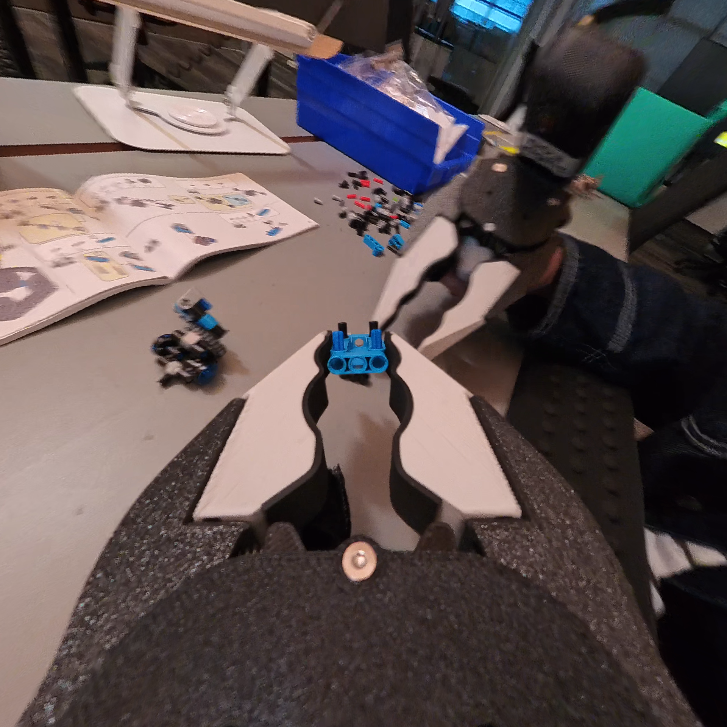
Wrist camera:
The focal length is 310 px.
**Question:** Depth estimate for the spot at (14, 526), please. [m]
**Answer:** 0.131 m

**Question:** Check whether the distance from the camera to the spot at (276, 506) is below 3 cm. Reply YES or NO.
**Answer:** NO

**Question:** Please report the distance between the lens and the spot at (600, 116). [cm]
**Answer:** 13.3 cm

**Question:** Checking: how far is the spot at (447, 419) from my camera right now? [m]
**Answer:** 0.086 m

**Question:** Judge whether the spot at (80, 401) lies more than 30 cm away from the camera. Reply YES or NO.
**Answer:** NO

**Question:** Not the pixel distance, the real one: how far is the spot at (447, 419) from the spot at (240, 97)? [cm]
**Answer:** 57.1 cm

